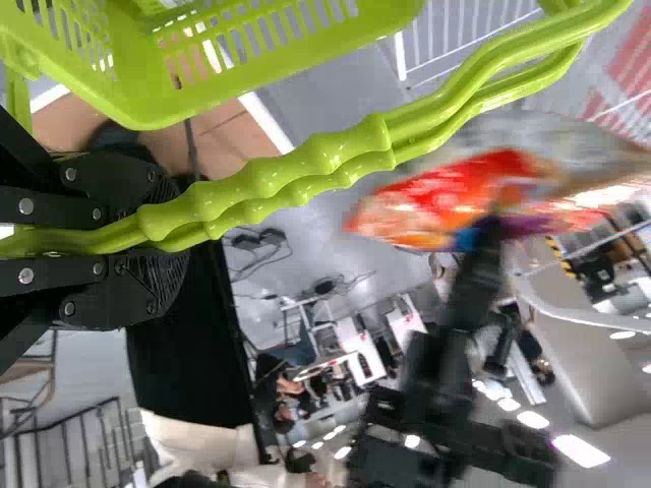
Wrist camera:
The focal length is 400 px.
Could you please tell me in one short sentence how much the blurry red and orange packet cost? I'm sorry, I can't tell its price from the photo.
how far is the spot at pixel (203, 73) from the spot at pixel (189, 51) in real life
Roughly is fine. distance from the spot at pixel (189, 51) to the spot at pixel (203, 73) is roughly 25 mm
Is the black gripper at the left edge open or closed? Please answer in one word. Closed
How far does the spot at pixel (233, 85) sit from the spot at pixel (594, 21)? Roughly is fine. Measured in 3D, the distance from the spot at pixel (594, 21) to the spot at pixel (233, 85) is 276 mm.
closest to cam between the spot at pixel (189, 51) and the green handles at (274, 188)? In the comparison between the spot at pixel (189, 51) and the green handles at (274, 188), the closer to the camera is the green handles at (274, 188).
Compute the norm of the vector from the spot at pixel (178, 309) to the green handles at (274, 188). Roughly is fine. Straight-line distance, the spot at pixel (178, 309) to the green handles at (274, 188): 1230 mm.
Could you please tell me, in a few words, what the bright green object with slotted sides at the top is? A plastic basket
